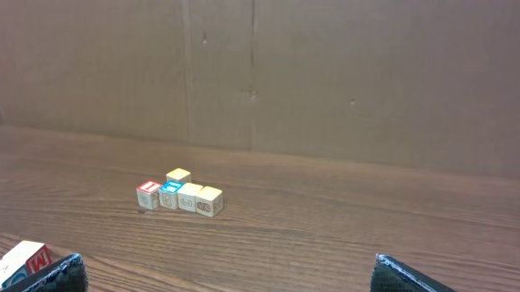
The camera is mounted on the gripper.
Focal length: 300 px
hand lateral shift for the pale cube at column 209, row 200 = left by 2.6 cm
gripper advance to level with the pale cube at column 209, row 200 = 28.7 cm
